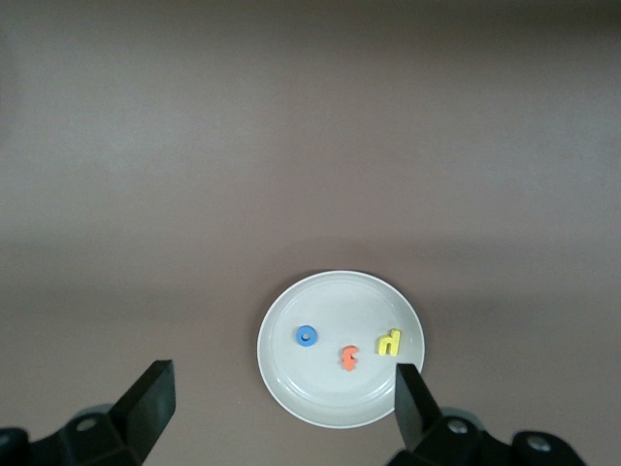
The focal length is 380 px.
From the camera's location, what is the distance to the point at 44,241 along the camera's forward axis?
453 millimetres

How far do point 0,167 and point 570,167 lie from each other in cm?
67.2

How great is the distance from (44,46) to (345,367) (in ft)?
1.683

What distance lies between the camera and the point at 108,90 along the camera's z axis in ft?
1.408

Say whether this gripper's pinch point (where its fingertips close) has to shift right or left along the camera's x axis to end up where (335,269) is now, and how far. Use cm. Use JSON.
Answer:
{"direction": "right", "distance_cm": 3.8}

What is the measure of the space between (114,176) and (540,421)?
611 millimetres

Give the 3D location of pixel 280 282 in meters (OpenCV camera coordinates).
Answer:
(-0.039, 0.058, 0.457)

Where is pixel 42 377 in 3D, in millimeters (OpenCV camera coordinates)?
(-346, 182, 475)

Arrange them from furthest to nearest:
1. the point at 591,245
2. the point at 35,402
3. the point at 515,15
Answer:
the point at 35,402
the point at 591,245
the point at 515,15

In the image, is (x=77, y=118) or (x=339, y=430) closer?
(x=77, y=118)

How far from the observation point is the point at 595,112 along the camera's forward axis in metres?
0.428

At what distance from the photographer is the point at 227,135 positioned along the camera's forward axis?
1.426ft

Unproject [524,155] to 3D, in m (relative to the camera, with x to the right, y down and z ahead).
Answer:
(0.247, -0.092, 0.435)

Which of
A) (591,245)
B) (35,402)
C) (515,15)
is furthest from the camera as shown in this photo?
(35,402)

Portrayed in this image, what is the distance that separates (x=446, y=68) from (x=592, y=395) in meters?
0.444

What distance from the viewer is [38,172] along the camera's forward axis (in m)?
0.442

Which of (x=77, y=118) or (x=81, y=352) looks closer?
(x=77, y=118)

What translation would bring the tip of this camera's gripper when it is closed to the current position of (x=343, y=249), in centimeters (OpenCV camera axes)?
(4.8, -4.1, 28.8)

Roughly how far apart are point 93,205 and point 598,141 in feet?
1.964

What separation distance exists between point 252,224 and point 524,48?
0.370 meters

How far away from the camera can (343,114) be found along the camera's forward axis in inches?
16.96

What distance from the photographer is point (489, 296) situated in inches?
17.99

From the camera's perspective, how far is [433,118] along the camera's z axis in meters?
0.431

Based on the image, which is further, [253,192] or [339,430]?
[339,430]

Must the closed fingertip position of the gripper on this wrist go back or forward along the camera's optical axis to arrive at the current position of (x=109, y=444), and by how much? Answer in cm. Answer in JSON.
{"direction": "back", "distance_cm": 7.0}

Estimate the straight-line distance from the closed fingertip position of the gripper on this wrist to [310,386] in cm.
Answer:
33.3

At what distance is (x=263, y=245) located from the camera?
0.452 metres
